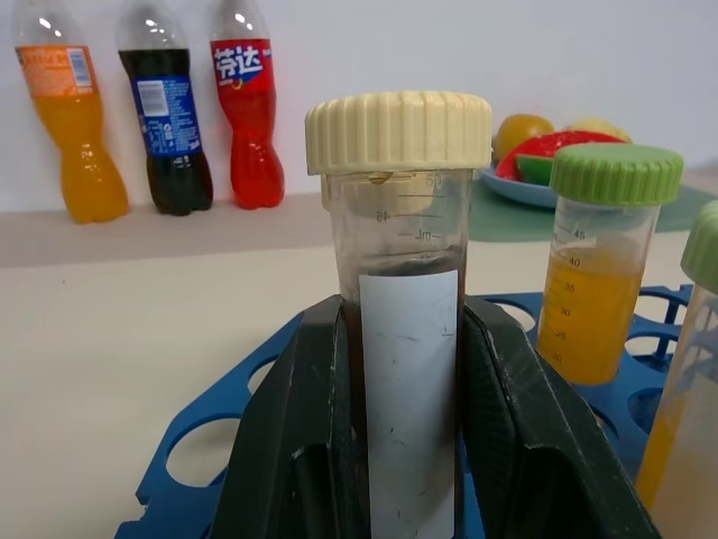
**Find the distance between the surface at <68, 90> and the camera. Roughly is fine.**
44 cm or so.

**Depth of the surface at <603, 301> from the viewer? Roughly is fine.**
Approximately 14 cm.

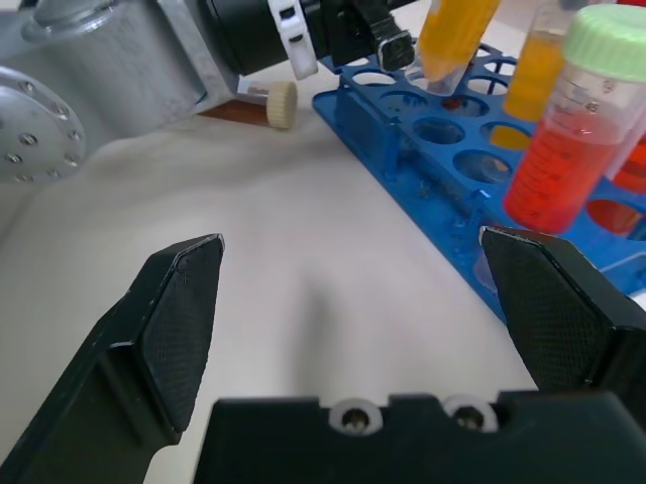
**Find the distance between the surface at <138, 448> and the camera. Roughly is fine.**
7 cm or so.

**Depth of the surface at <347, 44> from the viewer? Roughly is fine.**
Approximately 19 cm.

